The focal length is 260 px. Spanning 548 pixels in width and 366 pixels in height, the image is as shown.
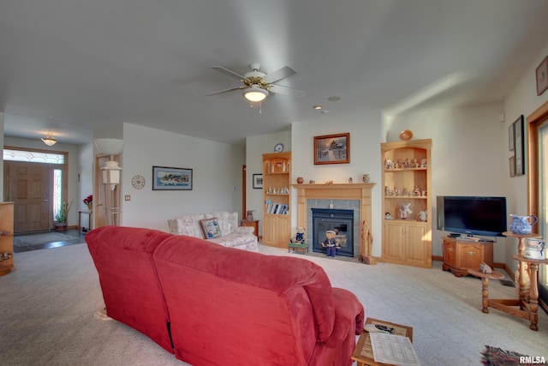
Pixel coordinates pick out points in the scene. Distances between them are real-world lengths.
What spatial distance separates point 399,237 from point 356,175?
51.9 inches

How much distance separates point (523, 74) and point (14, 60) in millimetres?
5951

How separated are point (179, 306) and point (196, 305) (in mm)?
210

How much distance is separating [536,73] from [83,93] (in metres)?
5.69

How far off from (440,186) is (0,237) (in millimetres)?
7203

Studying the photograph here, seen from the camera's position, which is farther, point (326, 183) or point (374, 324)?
point (326, 183)

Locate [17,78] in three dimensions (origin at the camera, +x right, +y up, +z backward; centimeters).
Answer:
(-323, 132, -330)

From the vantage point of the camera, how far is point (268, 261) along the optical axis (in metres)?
1.28

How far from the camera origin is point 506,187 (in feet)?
13.7

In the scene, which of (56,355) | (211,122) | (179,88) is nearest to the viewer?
(56,355)

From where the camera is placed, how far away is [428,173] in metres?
4.39

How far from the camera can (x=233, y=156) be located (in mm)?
8250

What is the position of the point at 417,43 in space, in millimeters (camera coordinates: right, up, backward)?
(1396, 1358, -2551)

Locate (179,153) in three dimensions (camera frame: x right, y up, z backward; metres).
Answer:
(-2.40, 0.74, -6.66)

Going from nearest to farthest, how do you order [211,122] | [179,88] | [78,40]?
[78,40] → [179,88] → [211,122]

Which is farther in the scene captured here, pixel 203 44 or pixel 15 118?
pixel 15 118

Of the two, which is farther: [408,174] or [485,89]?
[408,174]

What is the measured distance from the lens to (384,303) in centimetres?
296

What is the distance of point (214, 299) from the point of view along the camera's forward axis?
148 centimetres

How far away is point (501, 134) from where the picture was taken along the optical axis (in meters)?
4.30

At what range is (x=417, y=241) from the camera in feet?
14.4

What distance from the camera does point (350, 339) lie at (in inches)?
67.7

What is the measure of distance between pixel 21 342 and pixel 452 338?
145 inches
